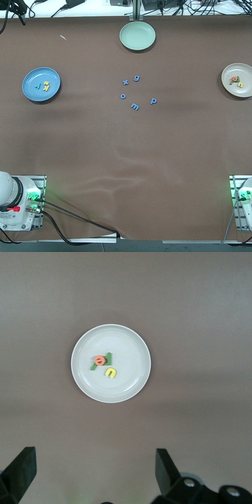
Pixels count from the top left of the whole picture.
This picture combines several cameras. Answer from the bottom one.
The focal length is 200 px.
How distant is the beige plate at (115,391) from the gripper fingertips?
0.377 metres.
